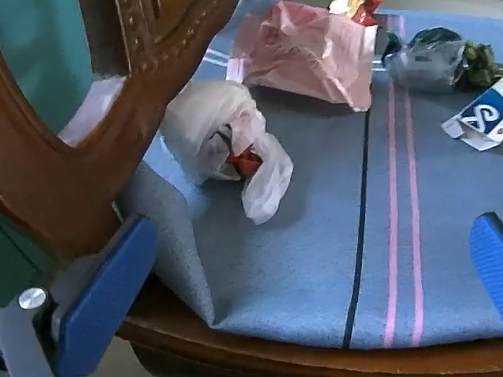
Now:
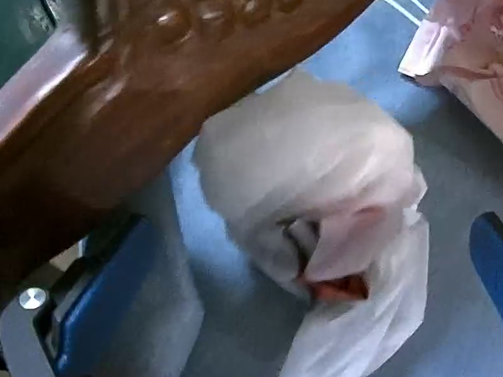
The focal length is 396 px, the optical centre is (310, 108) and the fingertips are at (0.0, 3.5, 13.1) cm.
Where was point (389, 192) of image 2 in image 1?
[248, 106]
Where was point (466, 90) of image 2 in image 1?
[264, 79]
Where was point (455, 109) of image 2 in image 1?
[262, 91]
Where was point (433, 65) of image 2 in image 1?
[243, 77]
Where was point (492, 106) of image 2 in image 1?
[279, 80]
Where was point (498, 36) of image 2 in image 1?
[270, 48]
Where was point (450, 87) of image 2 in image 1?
[256, 82]
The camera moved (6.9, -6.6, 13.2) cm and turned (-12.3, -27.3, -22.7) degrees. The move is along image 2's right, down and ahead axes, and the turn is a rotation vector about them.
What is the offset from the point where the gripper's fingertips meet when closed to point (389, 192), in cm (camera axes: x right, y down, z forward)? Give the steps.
Match in image 1: (248, 106)
Lens distortion: small
Corrected for the turn = (248, 106) rotated by (12.3, 27.3, 22.7) degrees = (463, 32)
Disparity in y = 32 - 192 = -160 px
Pixels from centre = 32 - 108 = -76 px
Depth = (focal length * move down - pixels from centre * move ahead) / disparity = (396 * (-6.6) - (-76) * 13.2) / (-160) = (-2613.6 - (-1003.2)) / (-160) = -1610.4 / (-160) = 10.1 cm
Right of the camera = (x - centre x) * depth / focal length = (389 - 310) * 10.1 / 396 = 2.0 cm
Down from the camera = (y - centre y) * depth / focal length = (192 - 108) * 10.1 / 396 = 2.1 cm
From the fingertips = (right, down, depth) - fingertips = (2.0, 2.1, 10.1) - (0.0, 3.5, 13.1) = (2.0, -1.4, -3.0) cm
If I closed now, would that point be between the fingertips? no
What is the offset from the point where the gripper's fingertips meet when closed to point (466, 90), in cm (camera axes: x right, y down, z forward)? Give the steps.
Match in image 1: (264, 79)
Lens distortion: small
Corrected for the turn = (264, 79) rotated by (12.3, 27.3, 22.7) degrees = (493, 9)
Disparity in y = 9 - 90 = -81 px
Pixels from centre = 9 - 108 = -99 px
Depth = (focal length * move down - pixels from centre * move ahead) / disparity = (396 * (-6.6) - (-99) * 13.2) / (-81) = (-2613.6 - (-1306.8)) / (-81) = -1306.8 / (-81) = 16.1 cm
Right of the camera ≈ 6.6 cm
Down from the camera ≈ -0.8 cm
From the fingertips = (right, down, depth) - fingertips = (6.6, -0.8, 16.1) - (0.0, 3.5, 13.1) = (6.6, -4.3, 3.0) cm
If I closed now, would that point be between the fingertips? no
